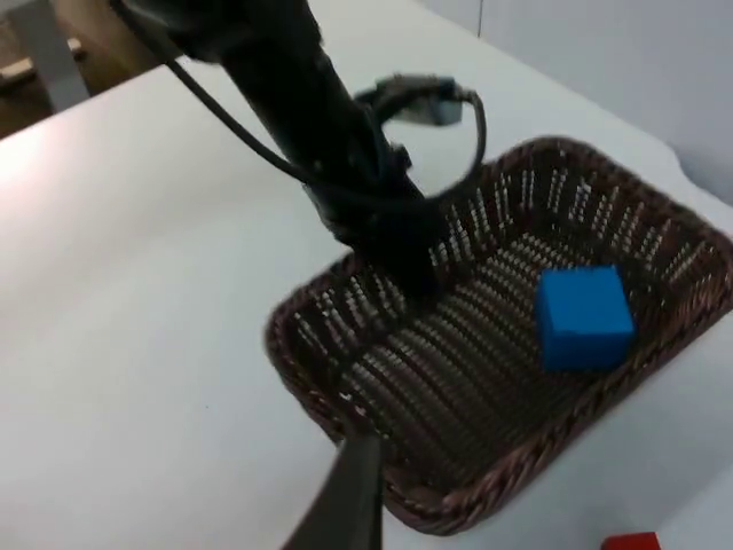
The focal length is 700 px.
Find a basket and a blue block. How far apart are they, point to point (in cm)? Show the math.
Basket: at (331, 395), depth: about 48.3 cm
Blue block: at (583, 317), depth: about 48.7 cm
Difference across the image: about 18.3 cm
Depth difference = 48.7 - 48.3 = 0.4 cm
Total distance = sqrt(difference across the image^2 + depth difference^2) = sqrt(18.3^2 + 0.4^2) = 18.3 cm
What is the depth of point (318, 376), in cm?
50.3
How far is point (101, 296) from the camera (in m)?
0.607
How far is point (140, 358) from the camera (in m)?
0.566
